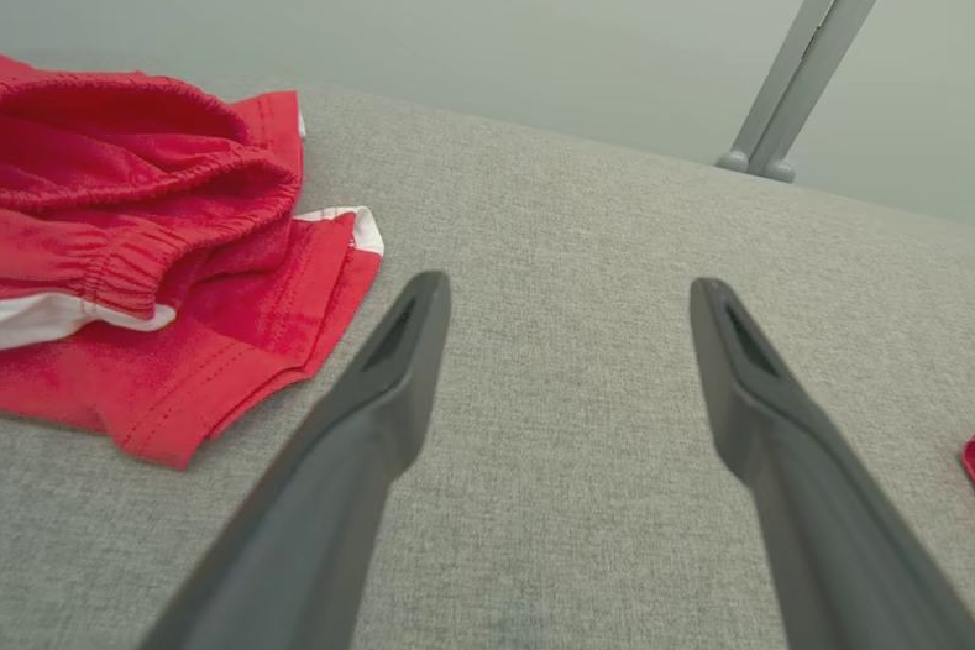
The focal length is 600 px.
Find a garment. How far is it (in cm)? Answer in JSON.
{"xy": [53, 253], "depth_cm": 15.8}
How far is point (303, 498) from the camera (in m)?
0.067
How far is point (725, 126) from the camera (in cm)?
70.8
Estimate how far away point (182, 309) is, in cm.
19.6
